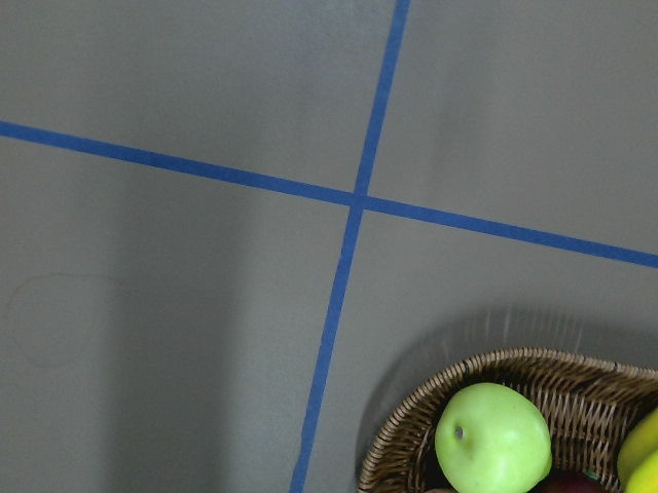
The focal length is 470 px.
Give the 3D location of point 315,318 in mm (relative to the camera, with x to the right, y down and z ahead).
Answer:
(-10, 55, 350)

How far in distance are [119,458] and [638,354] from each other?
40.1cm

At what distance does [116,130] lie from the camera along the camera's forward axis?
333mm

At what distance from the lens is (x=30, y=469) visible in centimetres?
34.6

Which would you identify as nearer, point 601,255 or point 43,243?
point 43,243

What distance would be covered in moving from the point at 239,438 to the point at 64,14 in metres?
0.33

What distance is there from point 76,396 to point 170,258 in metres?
0.12

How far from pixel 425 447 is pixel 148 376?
0.690ft

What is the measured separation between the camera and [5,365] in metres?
0.34

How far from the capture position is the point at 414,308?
0.35 m

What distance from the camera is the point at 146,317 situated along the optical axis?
0.34m

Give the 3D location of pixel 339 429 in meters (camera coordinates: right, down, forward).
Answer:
(0.008, 0.139, 0.357)

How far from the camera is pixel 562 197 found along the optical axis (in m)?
0.35

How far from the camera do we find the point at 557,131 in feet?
1.15

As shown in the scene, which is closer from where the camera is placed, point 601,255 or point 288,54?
point 288,54

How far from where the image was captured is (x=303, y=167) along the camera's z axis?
1.123 feet

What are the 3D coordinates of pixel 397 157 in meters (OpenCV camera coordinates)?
(0.050, -0.064, 0.345)

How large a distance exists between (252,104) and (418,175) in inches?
5.13

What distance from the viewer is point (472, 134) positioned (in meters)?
0.35

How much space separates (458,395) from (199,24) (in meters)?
0.31

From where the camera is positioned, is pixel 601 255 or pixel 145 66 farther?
pixel 601 255
